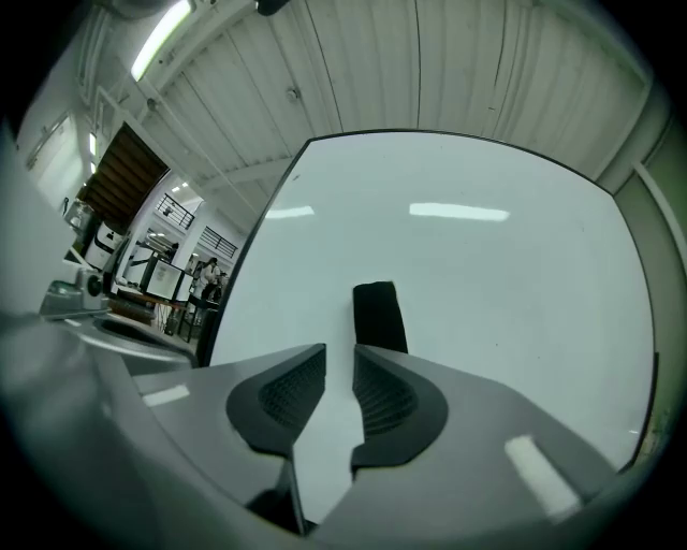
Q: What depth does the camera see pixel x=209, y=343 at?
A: 24 centimeters, roughly.
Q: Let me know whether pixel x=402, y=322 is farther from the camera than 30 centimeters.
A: No
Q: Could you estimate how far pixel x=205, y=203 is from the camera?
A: Roughly 215 centimeters from the viewpoint.
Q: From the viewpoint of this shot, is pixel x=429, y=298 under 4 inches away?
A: No
